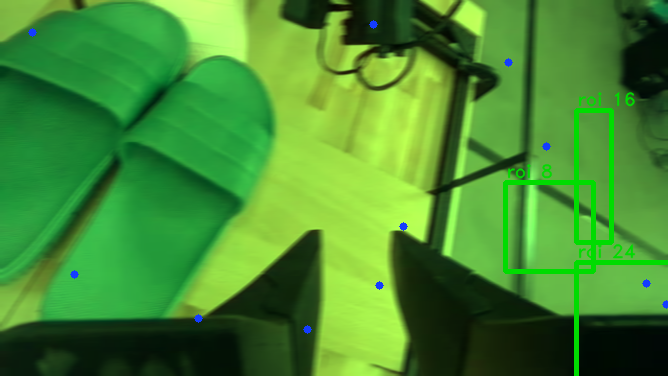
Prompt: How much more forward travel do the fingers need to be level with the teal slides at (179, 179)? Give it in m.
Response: 0.166 m

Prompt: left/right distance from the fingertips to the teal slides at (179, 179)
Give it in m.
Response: Left: 0.136 m

